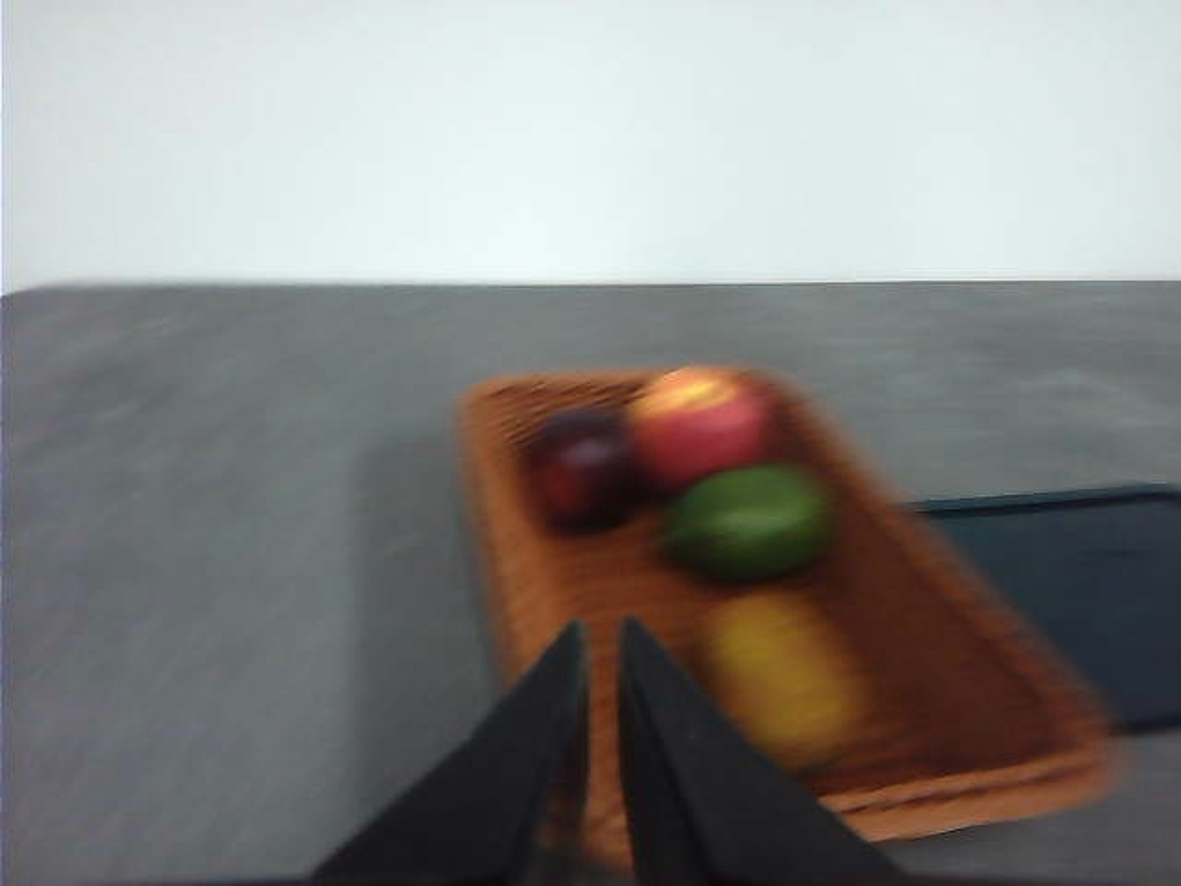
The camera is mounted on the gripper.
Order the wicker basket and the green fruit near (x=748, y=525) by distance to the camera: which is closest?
The wicker basket.
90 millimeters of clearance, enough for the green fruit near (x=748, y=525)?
Yes.
